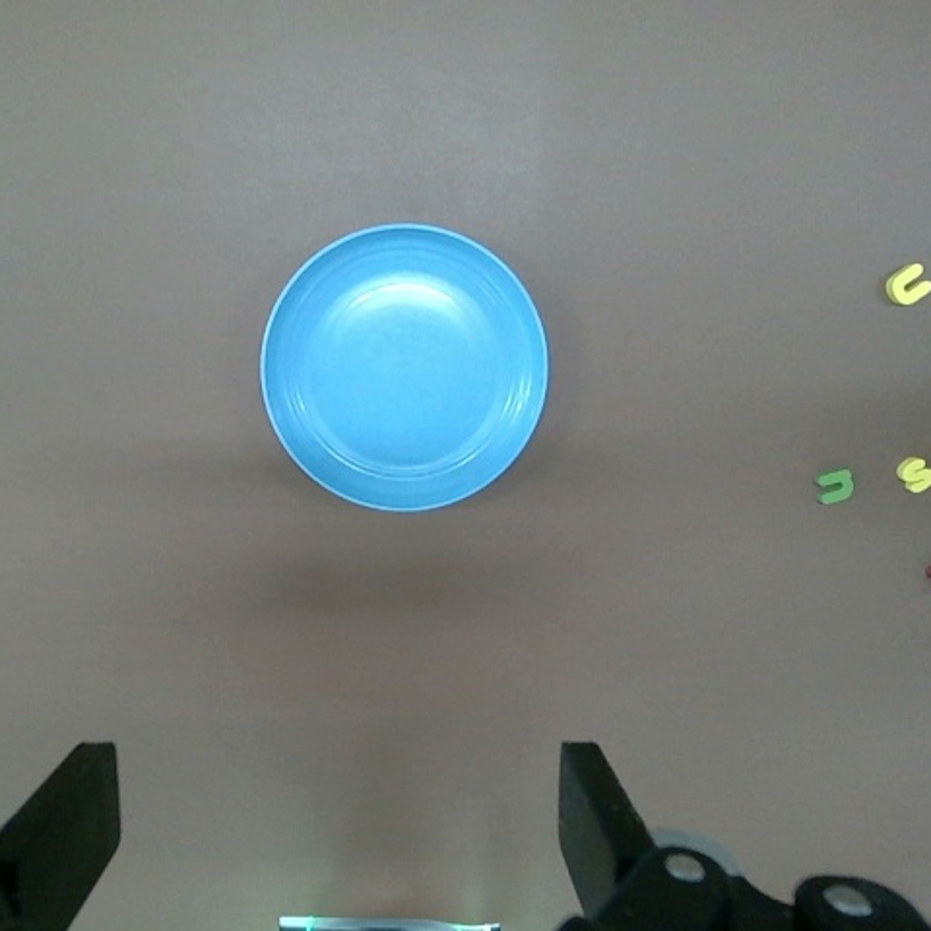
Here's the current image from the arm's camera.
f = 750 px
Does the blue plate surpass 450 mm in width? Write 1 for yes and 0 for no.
0
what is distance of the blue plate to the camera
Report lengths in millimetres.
527 mm
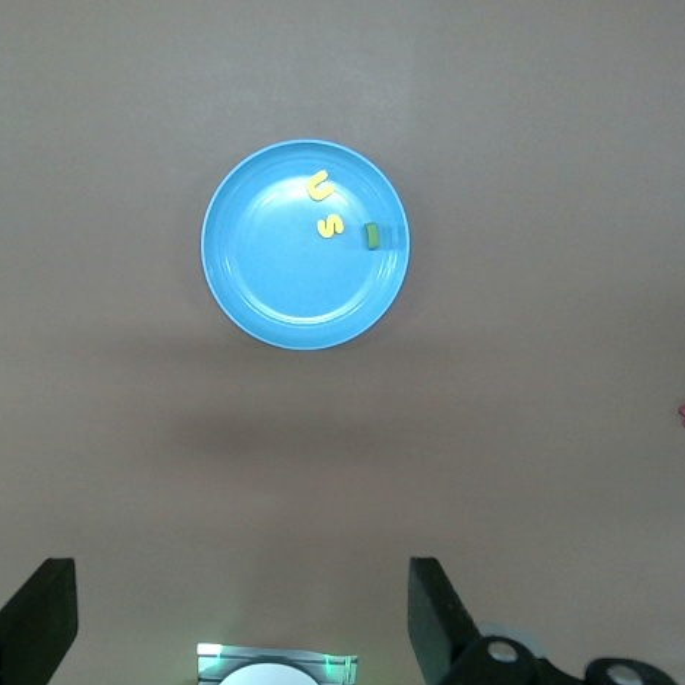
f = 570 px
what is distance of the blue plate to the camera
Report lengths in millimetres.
560 mm
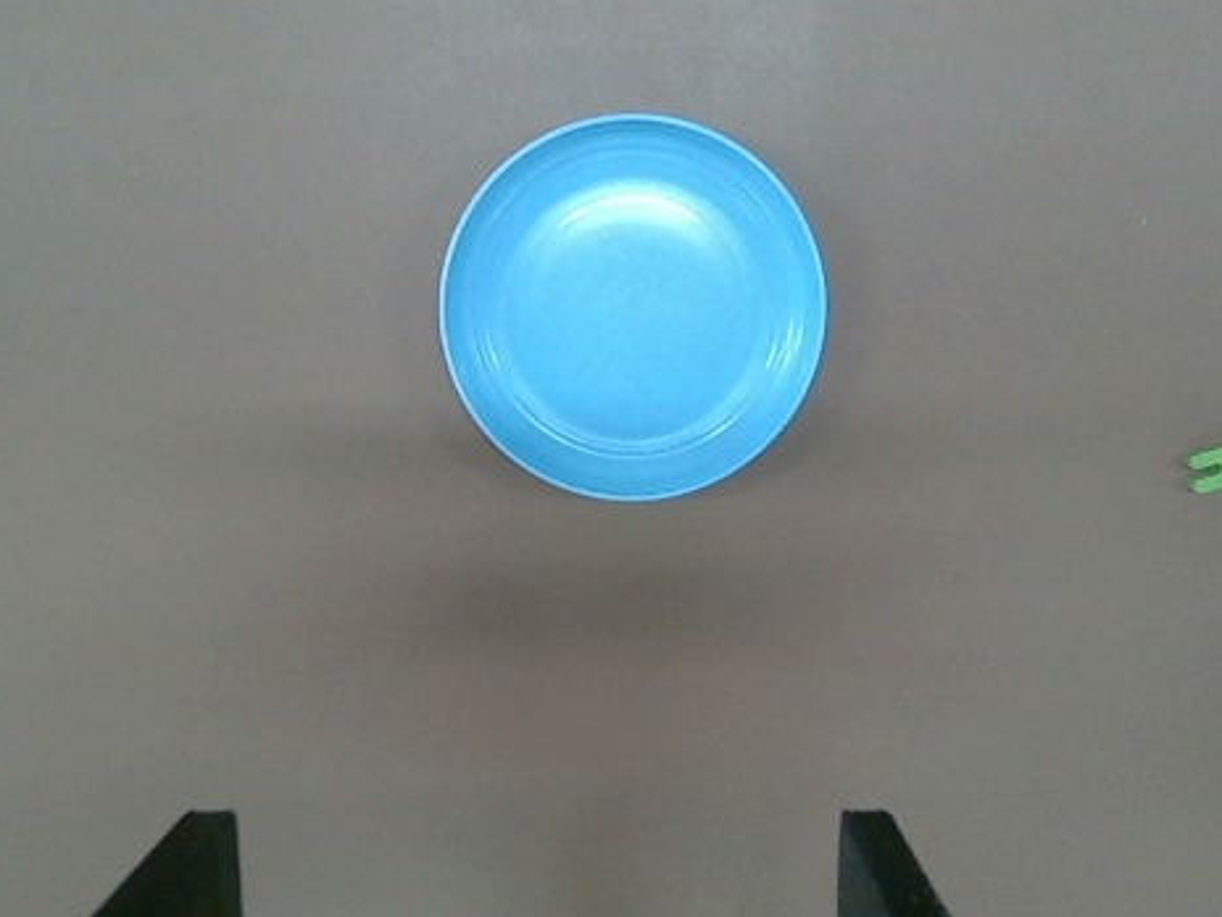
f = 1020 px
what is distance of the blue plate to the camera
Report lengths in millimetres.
533 mm
